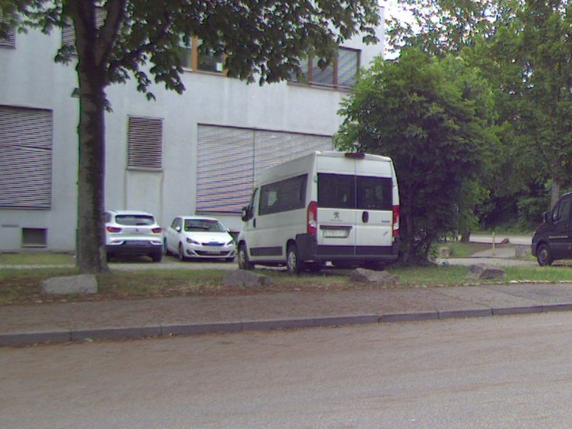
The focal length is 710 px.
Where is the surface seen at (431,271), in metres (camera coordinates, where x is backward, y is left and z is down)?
(-15.29, -3.16, 1.18)

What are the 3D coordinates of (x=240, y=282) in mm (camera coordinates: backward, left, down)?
(-12649, 713, 1118)

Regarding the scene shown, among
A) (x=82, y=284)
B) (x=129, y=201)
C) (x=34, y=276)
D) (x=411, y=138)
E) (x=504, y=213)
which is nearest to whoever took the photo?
(x=82, y=284)

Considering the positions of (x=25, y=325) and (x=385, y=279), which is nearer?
(x=25, y=325)

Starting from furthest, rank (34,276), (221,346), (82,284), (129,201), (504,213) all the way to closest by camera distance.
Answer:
(504,213)
(129,201)
(34,276)
(82,284)
(221,346)

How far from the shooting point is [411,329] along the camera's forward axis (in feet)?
30.0

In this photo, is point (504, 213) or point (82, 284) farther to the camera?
point (504, 213)

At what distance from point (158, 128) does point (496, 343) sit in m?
22.9

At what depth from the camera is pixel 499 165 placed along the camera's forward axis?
3553 cm

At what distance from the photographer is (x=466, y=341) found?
8326mm

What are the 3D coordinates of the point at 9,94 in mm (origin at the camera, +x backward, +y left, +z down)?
(-27741, 9298, -4001)

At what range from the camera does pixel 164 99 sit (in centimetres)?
2943

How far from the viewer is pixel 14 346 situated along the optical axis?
8601 mm

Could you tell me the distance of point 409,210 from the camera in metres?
18.4

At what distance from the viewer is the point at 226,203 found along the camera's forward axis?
30284 millimetres

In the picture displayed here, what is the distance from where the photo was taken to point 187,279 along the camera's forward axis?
41.9ft

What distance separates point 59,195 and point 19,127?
2.60 meters

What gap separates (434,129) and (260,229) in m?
4.64

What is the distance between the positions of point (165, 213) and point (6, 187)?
5316 mm

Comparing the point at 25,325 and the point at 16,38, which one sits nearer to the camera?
the point at 25,325

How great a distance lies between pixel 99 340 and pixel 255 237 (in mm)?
8227

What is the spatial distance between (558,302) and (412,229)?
7146 millimetres

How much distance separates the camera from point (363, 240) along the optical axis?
47.8 ft
